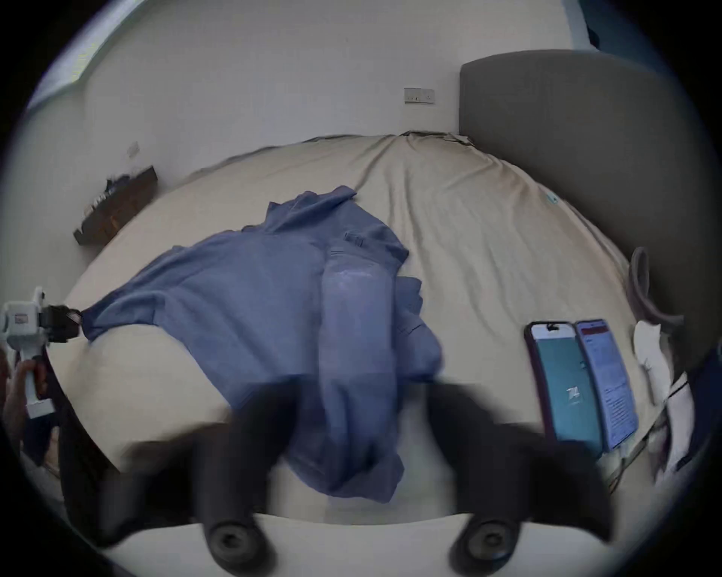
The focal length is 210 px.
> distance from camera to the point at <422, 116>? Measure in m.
0.972 meters
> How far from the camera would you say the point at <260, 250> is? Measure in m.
0.245 meters
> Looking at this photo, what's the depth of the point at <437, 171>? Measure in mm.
506 millimeters
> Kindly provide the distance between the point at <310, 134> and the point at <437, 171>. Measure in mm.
983 millimeters
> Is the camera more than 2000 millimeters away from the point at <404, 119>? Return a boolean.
false
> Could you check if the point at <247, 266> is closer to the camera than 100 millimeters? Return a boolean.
false
